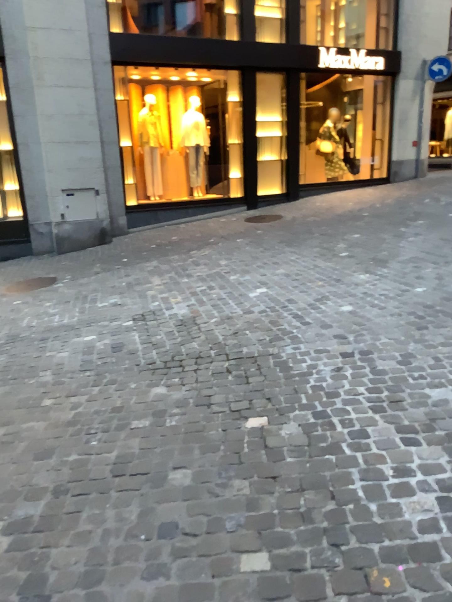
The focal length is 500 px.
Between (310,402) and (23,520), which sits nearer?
(23,520)

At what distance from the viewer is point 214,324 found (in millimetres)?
4121

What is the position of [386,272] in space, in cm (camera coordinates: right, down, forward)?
(158, -21, 488)

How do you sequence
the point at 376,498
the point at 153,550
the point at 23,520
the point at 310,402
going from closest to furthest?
the point at 153,550
the point at 376,498
the point at 23,520
the point at 310,402

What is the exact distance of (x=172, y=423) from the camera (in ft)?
8.49

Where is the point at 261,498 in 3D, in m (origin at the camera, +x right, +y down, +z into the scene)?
(0.14, 0.78, 1.90)

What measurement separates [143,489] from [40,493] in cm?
45

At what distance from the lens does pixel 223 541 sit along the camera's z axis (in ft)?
5.55

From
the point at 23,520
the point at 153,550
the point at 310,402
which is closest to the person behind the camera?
the point at 153,550

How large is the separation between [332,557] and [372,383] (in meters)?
1.31

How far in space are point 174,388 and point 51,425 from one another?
0.72 metres

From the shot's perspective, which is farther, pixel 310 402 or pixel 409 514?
pixel 310 402

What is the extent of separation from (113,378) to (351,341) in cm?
163

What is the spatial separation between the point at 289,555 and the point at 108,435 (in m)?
1.24

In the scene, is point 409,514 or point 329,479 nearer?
point 409,514

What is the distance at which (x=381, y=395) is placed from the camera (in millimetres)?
2602

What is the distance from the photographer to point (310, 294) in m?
4.60

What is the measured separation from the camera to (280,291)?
4.79 meters

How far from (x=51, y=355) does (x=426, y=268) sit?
3.53m

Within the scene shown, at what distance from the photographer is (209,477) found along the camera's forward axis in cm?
208

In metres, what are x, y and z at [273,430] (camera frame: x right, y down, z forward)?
(0.23, 0.66, 2.40)

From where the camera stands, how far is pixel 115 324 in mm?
4480

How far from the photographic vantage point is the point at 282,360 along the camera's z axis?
3.25m
